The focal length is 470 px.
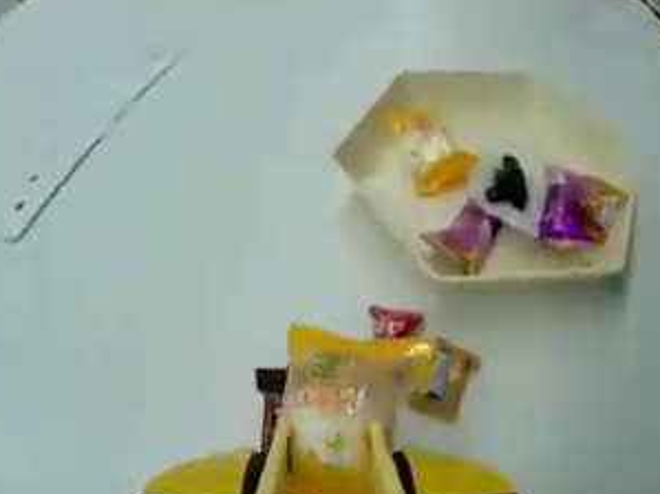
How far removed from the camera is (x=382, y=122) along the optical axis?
0.34 metres

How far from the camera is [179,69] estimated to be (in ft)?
1.49

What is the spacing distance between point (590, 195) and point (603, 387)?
130mm

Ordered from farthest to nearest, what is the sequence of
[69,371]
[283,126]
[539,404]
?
[283,126]
[69,371]
[539,404]

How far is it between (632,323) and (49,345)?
38.3cm

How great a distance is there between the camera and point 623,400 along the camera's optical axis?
0.726 feet

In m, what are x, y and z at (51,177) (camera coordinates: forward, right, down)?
(0.371, -0.255, -0.065)

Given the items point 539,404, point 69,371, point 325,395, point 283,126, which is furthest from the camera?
point 283,126

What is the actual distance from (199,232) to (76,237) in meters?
0.11

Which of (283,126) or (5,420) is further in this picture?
(283,126)

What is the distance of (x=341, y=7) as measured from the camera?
0.51m

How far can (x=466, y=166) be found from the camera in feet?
1.02

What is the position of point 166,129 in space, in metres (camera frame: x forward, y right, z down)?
(0.393, -0.146, -0.107)

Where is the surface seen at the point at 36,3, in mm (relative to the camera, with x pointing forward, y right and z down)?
(720, -598, -503)

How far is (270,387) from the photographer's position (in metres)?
0.23

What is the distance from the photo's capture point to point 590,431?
21.4 cm

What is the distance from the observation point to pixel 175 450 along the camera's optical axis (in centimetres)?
22.9

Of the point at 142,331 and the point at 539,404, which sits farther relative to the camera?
the point at 142,331

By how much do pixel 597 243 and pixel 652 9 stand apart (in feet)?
1.52

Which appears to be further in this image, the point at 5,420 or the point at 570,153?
the point at 570,153

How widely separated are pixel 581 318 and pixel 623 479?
103 millimetres

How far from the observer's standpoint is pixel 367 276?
286 millimetres

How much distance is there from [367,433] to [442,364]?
125 mm
